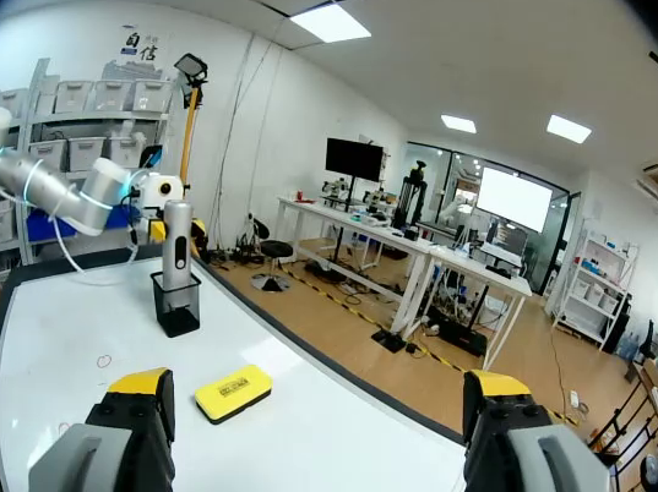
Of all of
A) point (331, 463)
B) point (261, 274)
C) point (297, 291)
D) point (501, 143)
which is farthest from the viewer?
point (501, 143)

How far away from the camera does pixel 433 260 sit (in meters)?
1.812

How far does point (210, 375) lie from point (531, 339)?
3.258m

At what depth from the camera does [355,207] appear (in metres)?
2.745

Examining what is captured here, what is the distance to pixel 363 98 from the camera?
3.918 m

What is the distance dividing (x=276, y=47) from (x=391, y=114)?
3.007 metres

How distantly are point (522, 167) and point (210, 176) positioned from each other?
6082mm

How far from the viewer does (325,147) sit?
11.949ft

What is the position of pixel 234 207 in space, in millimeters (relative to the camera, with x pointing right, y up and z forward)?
(-1067, 450, 2782)

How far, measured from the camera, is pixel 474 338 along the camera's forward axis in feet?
6.449

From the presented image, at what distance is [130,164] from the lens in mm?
1384

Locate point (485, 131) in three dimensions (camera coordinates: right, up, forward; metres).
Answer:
(2.884, 2.145, 3.777)

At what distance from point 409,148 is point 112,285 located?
20.531ft

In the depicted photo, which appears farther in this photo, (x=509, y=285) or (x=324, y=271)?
(x=324, y=271)

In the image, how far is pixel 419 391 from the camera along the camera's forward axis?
1.361 metres

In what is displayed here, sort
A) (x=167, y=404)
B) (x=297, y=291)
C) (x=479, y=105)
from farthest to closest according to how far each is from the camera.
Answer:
(x=479, y=105), (x=297, y=291), (x=167, y=404)

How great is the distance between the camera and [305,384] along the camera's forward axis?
359 mm

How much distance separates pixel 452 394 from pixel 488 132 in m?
4.474

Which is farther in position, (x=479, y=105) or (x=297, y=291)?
(x=479, y=105)

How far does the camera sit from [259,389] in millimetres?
301

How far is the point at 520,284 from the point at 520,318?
1.952 metres

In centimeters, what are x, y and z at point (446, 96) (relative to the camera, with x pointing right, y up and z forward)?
(170.6, 219.0, 300.0)

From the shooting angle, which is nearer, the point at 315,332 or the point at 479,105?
the point at 315,332
